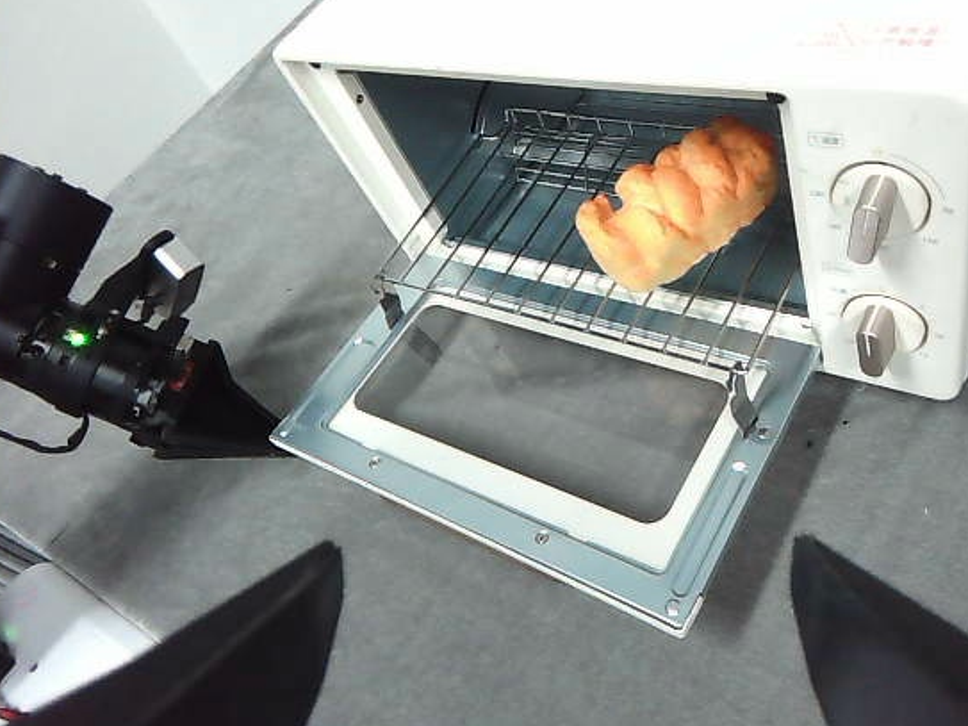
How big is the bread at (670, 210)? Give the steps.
True size ≈ 10.3 cm
Edges: (597, 263), (771, 138)
Size in the image = √((771 - 597)² + (263 - 138)²) = 214 px
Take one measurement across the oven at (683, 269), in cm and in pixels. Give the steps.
True size ≈ 24.4 cm
Edges: (683, 38), (683, 634)
Size in the image = 634 - 38 = 596 px
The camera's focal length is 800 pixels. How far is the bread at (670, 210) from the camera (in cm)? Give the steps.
Depth = focal length · true size / size in the image = 800 · 10.3 / 214 = 38.5 cm
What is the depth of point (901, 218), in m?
0.304
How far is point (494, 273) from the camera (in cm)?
52.9
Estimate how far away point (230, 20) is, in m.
1.378
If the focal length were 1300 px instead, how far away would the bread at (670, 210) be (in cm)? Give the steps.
Depth = focal length · true size / size in the image = 1300 · 10.3 / 214 = 62.6 cm
